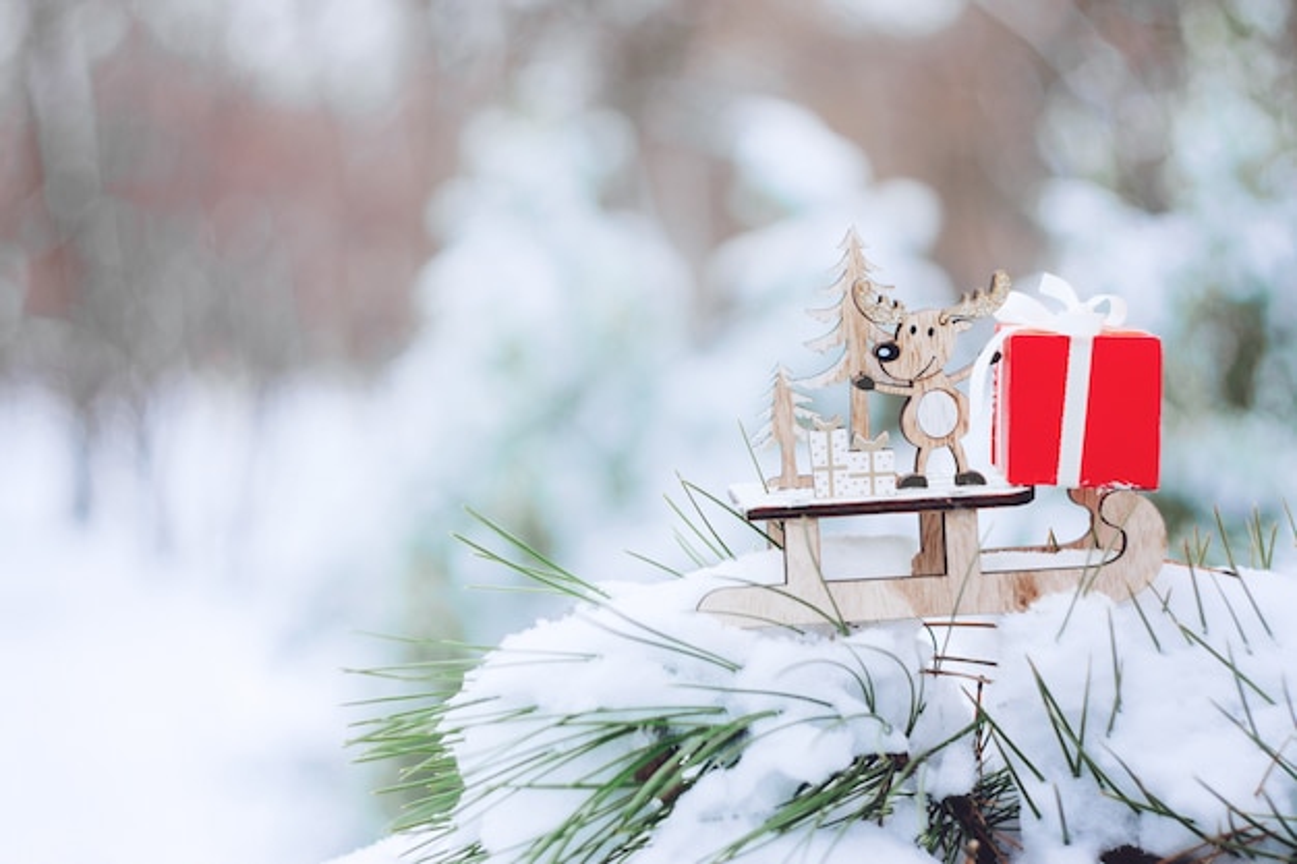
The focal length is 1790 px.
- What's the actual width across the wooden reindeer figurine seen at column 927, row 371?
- around 29 millimetres
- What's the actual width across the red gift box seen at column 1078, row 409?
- around 39 millimetres
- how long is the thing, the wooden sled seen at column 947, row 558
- around 108 millimetres
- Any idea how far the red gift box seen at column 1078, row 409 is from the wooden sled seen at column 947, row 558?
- around 47 millimetres
